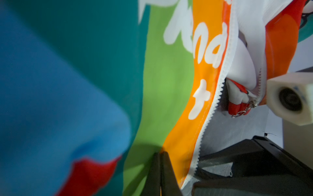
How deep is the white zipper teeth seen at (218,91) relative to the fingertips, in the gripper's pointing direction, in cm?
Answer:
2.6 cm
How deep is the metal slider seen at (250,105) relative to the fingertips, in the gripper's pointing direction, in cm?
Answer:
8.1 cm
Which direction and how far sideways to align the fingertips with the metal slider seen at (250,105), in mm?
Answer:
142 mm to the right
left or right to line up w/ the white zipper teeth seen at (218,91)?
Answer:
right
